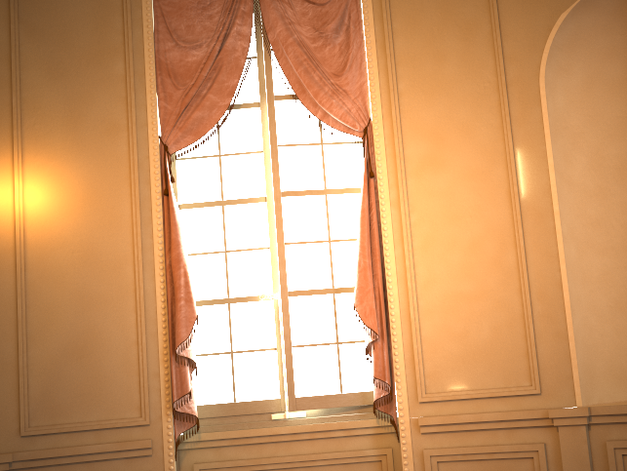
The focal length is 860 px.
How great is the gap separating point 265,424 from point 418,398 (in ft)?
3.19

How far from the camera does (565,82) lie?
4943mm

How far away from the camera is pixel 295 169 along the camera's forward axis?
5413 mm

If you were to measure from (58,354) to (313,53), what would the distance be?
7.74 feet

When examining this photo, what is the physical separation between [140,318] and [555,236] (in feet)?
7.94

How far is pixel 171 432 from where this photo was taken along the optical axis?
5022 millimetres

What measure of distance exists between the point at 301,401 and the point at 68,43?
258 centimetres

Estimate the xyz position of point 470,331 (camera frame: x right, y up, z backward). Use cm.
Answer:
(89, -54, -486)

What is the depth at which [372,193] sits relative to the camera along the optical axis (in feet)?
16.9

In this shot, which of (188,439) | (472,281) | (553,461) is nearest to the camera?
(553,461)

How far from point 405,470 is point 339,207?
1.64 m

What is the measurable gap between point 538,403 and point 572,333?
428mm

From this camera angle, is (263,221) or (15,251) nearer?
(15,251)

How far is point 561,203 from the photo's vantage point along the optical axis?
15.5ft

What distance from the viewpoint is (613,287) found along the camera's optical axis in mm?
4796

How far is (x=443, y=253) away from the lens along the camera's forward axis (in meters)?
4.98

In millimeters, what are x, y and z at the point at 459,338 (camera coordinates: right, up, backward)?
(833, -589, -4879)

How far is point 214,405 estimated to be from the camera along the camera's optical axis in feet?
17.3

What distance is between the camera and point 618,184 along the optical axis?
16.1 feet

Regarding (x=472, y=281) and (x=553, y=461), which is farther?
(x=472, y=281)

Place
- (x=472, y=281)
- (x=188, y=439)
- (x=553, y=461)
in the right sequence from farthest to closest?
(x=188, y=439)
(x=472, y=281)
(x=553, y=461)

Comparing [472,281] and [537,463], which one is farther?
[472,281]

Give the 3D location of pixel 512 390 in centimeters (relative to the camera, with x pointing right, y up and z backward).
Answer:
(110, -85, -470)
